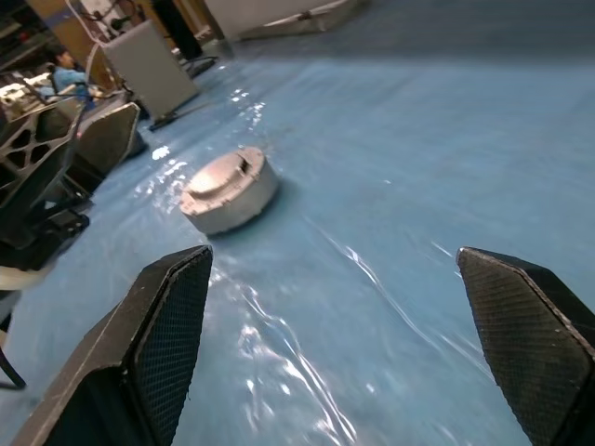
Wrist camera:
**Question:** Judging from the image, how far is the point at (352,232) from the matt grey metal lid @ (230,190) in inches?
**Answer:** 4.7

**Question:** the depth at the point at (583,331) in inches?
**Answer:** 2.4

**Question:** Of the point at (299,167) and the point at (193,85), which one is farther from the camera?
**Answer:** point at (193,85)

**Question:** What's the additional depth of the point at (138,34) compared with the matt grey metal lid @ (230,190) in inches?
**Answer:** 17.0

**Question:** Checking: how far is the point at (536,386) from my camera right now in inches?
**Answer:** 2.7

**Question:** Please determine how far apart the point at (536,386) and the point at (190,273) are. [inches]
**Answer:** 2.9

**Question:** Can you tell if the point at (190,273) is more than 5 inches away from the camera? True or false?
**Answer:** False.

